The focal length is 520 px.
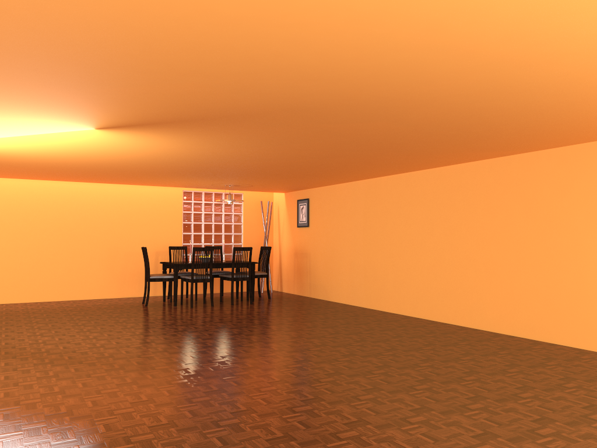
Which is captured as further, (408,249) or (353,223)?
(353,223)

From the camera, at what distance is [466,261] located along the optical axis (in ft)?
17.7

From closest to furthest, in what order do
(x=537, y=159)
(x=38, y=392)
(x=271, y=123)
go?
1. (x=38, y=392)
2. (x=271, y=123)
3. (x=537, y=159)

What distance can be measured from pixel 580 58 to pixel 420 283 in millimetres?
3943

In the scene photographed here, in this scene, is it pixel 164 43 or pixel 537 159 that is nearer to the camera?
pixel 164 43

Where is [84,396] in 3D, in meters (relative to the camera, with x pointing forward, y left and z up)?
(2.96, 1.22, -0.99)

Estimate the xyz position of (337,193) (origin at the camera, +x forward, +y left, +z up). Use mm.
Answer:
(7532, -565, 446)

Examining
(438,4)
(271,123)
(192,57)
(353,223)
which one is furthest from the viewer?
(353,223)

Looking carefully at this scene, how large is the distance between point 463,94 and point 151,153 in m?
3.07

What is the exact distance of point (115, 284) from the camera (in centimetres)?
795

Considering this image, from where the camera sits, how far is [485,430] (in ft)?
8.05

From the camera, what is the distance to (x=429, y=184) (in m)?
5.88

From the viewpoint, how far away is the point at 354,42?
213 cm

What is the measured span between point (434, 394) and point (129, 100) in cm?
248

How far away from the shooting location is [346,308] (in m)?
6.78

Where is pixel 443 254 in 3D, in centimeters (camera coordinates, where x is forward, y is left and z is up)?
(569, -159, -33)

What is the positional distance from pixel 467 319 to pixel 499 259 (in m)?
0.76

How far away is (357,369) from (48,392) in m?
1.96

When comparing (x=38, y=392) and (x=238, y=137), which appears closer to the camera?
(x=38, y=392)

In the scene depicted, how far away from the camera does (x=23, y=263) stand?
7.34m

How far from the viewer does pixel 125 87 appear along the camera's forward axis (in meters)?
2.77

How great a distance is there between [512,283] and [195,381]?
3.17 meters

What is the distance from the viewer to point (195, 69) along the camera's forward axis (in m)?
2.47
